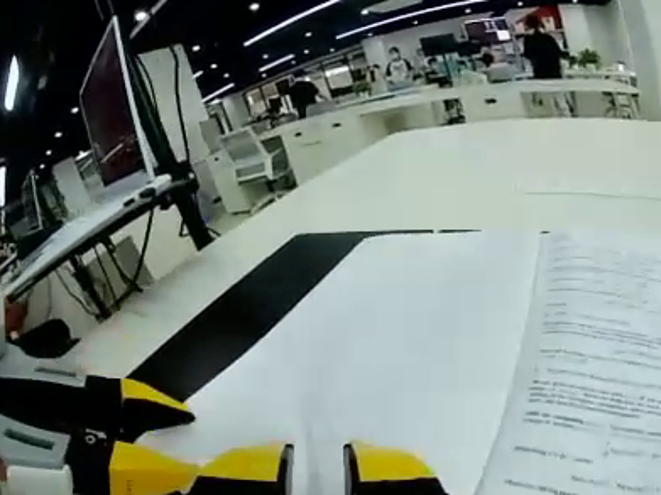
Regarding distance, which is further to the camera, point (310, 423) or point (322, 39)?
point (322, 39)

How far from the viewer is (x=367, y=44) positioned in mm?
5423

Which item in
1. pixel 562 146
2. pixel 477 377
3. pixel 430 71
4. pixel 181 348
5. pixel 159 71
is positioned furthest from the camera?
pixel 430 71

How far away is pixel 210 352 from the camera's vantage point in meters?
0.27

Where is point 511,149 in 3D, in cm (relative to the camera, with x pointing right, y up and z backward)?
(32.7, 18.6, -57.4)

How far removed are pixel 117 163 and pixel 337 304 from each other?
1.493ft

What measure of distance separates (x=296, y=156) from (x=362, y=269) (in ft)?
8.82

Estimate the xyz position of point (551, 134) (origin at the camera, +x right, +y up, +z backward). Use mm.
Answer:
(461, 250, -618)

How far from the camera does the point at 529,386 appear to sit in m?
0.14

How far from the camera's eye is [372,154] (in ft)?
2.75

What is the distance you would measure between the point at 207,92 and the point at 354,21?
2.78 metres

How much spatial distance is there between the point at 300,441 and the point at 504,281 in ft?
0.56

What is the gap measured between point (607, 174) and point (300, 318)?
0.44 m

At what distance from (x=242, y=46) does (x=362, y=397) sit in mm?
6296

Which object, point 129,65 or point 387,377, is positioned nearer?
point 387,377

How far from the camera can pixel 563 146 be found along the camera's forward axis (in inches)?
20.62

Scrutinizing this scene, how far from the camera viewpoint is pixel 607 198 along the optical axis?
0.31 metres

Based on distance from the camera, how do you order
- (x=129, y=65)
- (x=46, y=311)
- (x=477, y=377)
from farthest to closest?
(x=46, y=311) → (x=129, y=65) → (x=477, y=377)

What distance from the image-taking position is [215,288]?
15.30 inches

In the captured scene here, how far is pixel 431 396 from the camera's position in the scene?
16.1 cm

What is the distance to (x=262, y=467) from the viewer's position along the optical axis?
8.2cm

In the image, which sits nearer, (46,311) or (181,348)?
(181,348)

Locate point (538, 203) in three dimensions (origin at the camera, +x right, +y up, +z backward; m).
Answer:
(0.226, 0.054, -0.342)
